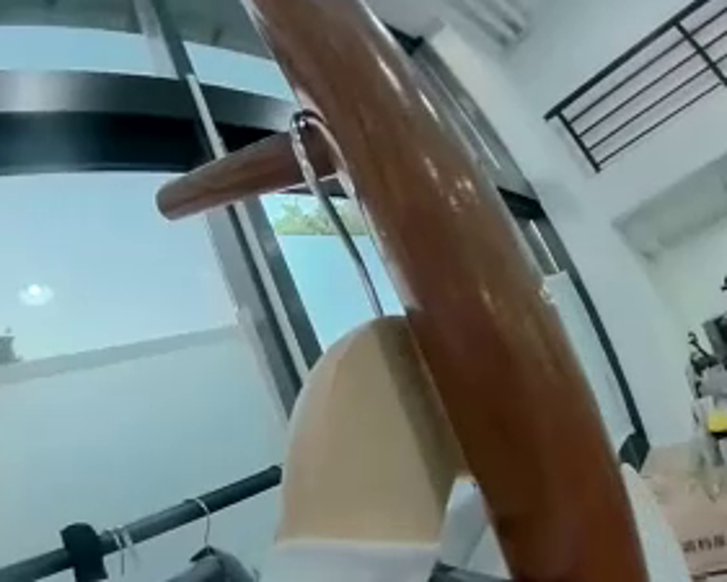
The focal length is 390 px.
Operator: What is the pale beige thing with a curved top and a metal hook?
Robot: A wooden clothes hanger.
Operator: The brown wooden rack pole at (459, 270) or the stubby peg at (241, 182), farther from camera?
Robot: The stubby peg is the more distant one.
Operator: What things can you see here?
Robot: Wooden coat stand, hangers, windows, black railing, dark clothes rail.
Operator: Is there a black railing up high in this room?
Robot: Yes, at the upper right.
